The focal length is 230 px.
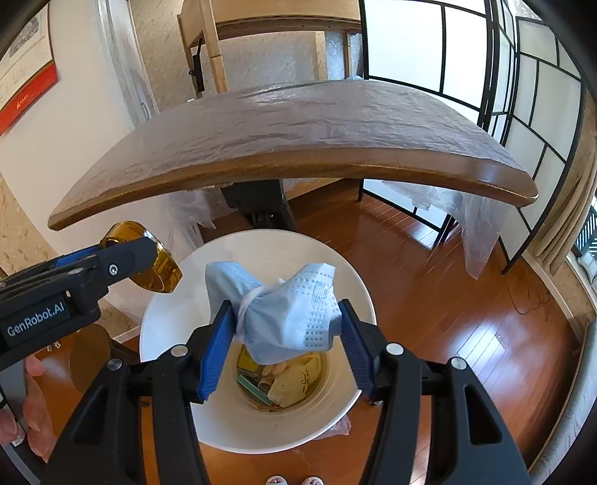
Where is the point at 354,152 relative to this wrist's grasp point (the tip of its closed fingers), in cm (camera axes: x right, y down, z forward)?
(5.3, -11.6, 3.8)

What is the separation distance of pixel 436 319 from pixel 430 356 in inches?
9.03

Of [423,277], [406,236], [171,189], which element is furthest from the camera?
[406,236]

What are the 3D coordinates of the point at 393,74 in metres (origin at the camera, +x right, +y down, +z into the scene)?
(0.558, -0.929, 0.843)

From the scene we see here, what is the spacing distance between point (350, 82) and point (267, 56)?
8.111 feet

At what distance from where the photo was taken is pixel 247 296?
10.5 cm

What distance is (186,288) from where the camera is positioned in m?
0.30

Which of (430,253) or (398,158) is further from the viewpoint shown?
(430,253)

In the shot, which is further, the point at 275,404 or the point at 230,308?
the point at 275,404

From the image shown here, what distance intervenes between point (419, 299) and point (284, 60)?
2825 mm

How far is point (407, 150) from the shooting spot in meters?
0.16

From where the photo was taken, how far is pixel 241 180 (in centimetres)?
18.4

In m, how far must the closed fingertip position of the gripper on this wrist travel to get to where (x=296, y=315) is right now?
0.04

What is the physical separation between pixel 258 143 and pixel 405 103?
0.26 metres

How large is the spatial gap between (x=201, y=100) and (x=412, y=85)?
1.05 meters

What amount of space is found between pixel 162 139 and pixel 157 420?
0.34m

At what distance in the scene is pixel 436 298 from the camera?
1.13 meters

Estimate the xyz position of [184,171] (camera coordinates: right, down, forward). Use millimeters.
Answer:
(-93, -72, 184)

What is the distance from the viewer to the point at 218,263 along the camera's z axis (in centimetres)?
11.8

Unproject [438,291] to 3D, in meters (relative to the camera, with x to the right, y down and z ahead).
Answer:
(0.914, 0.241, 1.149)

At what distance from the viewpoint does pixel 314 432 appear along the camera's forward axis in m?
0.15

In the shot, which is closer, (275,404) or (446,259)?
(275,404)

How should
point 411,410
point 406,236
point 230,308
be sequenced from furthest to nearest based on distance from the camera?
point 406,236, point 230,308, point 411,410

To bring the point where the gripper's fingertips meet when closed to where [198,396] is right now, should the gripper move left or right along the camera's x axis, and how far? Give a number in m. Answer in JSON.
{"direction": "left", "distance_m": 0.029}

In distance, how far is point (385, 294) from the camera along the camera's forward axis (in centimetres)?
121.5

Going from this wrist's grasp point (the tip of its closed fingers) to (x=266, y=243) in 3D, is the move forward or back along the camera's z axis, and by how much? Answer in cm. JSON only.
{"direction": "forward", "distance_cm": 18.4}

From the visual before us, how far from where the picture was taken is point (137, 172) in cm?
20.8
